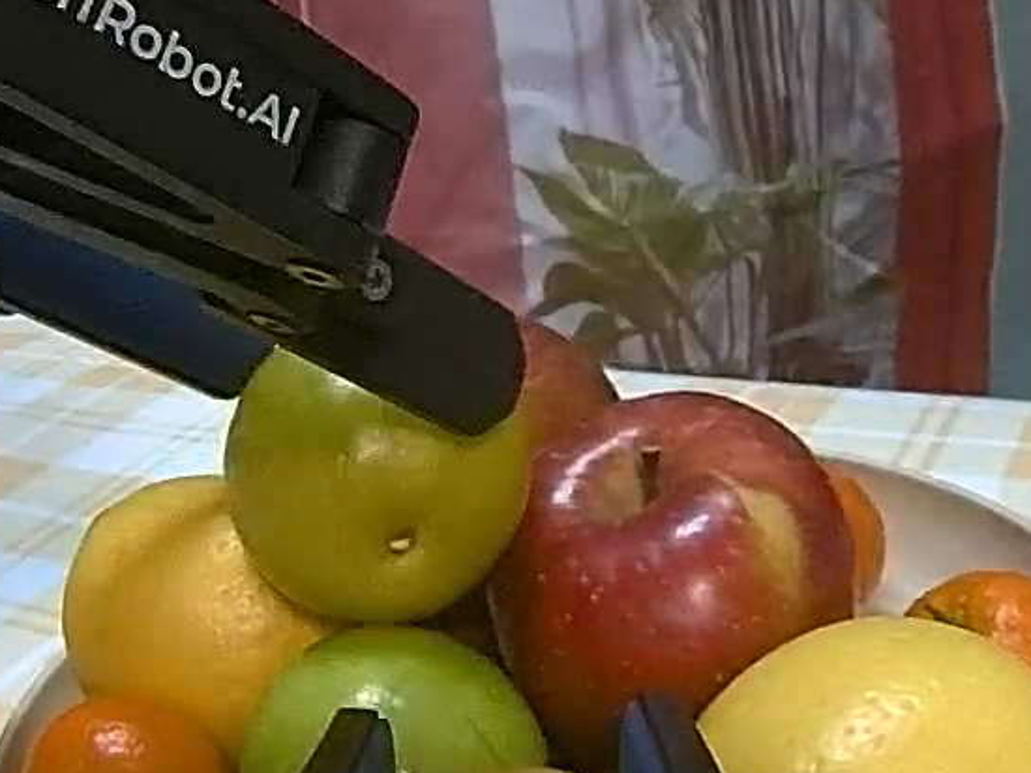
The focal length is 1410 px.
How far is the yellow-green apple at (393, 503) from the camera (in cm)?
21.3
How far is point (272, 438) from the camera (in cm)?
20.4
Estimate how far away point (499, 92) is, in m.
0.782
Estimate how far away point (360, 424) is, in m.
0.199
